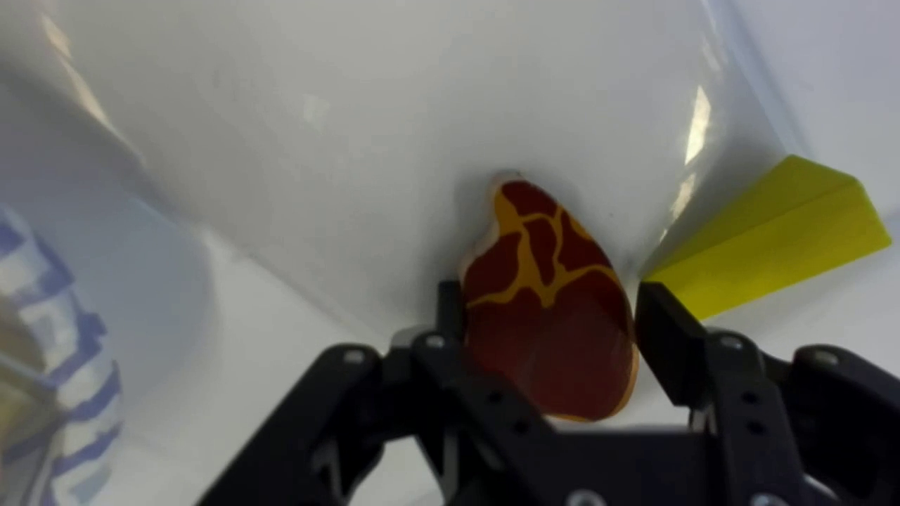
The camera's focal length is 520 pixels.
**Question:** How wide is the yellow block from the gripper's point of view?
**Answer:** Around 31 millimetres.

